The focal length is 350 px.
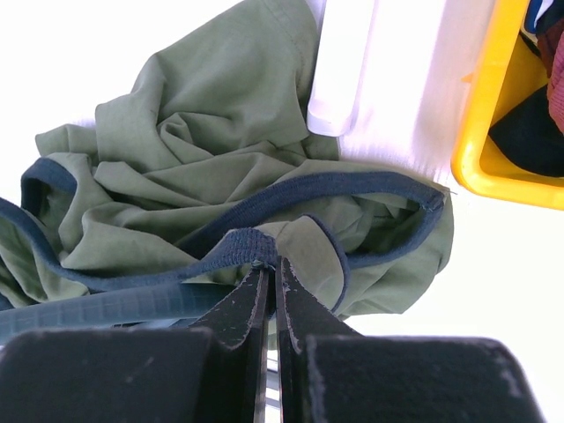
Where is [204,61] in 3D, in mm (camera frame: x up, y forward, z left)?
(108, 243, 55)

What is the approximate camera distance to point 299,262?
0.504 feet

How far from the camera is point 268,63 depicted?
0.743 feet

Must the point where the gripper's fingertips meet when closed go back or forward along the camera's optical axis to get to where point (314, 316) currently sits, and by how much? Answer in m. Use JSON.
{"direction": "back", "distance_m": 0.066}

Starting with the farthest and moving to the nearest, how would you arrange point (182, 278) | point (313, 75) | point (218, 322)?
point (313, 75)
point (182, 278)
point (218, 322)

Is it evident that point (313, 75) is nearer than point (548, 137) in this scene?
No

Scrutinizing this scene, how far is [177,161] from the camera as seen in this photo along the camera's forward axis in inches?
8.54

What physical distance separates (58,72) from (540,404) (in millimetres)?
462

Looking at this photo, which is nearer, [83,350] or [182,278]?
[83,350]

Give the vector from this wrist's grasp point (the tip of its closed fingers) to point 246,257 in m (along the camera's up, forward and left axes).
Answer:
(0.004, -0.017, 0.010)

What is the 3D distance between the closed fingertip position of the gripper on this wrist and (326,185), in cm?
7.3

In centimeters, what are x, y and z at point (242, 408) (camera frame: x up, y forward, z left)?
(-3.2, 5.7, 0.7)

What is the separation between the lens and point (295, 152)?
234mm

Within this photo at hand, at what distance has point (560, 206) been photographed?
0.173 m

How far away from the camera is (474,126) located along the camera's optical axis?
0.565 feet

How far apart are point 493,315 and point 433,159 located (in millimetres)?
124

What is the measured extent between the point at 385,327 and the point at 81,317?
8.47 inches

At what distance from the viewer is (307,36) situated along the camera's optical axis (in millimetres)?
216

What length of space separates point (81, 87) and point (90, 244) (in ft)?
0.539

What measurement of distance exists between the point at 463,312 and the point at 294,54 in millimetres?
219

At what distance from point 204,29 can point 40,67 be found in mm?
152

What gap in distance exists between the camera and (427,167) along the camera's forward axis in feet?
0.781

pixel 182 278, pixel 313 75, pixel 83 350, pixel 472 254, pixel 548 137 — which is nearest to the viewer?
pixel 83 350

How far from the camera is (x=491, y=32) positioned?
164 mm

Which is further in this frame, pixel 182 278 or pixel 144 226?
pixel 144 226

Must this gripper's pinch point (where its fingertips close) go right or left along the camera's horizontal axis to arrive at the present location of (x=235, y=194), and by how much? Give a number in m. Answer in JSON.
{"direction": "left", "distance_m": 0.025}

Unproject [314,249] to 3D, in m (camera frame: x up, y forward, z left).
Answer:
(-0.017, 0.164, -0.015)
